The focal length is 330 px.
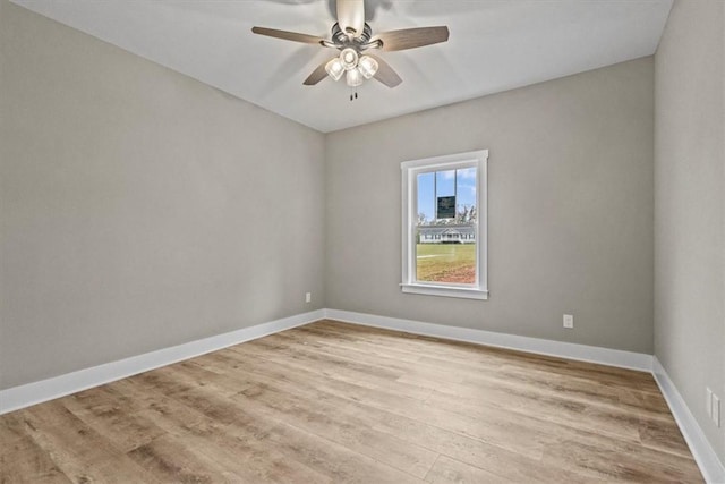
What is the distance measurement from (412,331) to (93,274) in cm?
333

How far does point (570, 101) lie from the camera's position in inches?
127

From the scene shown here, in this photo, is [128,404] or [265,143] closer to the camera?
[128,404]

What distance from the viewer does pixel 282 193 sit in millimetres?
4371

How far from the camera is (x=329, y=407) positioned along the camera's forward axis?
2.32 metres

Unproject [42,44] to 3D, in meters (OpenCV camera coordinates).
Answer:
(-2.35, -1.45, 2.41)

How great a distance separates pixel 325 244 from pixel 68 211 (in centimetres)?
302

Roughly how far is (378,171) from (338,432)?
3328 mm

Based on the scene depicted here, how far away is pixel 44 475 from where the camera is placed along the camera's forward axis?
1.65m

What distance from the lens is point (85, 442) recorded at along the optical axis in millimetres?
1912

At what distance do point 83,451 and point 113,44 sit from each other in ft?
9.96

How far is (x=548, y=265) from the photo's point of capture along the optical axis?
3352 millimetres

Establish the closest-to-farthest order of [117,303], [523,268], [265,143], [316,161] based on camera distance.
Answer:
1. [117,303]
2. [523,268]
3. [265,143]
4. [316,161]

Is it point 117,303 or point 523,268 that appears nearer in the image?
point 117,303

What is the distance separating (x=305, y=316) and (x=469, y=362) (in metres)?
2.38

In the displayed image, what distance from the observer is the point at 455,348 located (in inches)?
140

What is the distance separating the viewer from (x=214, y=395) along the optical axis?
8.25 feet

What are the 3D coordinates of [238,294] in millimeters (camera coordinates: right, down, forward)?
(-1434, 603, 3805)

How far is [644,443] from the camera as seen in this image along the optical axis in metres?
1.87

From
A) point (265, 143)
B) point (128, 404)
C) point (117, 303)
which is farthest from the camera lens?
point (265, 143)

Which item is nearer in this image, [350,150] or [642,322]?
[642,322]

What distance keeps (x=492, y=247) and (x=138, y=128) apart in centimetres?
369

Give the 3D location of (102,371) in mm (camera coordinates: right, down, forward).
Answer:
(-2130, 1058, 2695)
